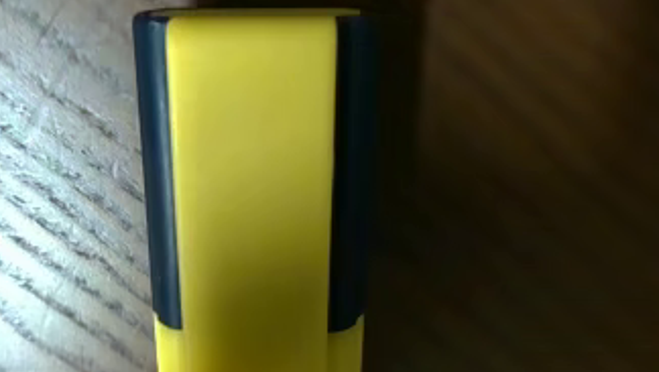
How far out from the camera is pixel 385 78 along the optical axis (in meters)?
0.083

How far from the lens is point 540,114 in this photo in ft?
0.280

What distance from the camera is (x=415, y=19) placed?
0.081 metres

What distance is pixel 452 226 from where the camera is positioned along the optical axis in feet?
0.292

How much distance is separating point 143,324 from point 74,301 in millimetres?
10

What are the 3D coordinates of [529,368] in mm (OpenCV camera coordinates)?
(29, 26, 96)

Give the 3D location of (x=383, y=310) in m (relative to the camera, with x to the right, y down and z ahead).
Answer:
(0.007, 0.017, 0.092)

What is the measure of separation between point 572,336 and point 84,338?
0.070 meters

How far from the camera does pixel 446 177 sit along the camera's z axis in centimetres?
8.7

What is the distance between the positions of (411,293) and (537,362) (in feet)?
0.071

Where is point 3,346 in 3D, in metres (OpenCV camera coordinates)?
(-0.048, 0.024, 0.091)

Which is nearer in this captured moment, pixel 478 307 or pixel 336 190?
pixel 336 190

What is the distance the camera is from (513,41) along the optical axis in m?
0.082

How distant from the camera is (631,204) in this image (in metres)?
0.090

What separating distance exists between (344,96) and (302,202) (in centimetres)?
1.1

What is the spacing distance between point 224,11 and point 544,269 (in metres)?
0.055

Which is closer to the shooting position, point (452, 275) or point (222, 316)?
point (222, 316)

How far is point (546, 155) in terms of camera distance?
87 mm

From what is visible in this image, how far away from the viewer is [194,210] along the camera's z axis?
0.064 metres
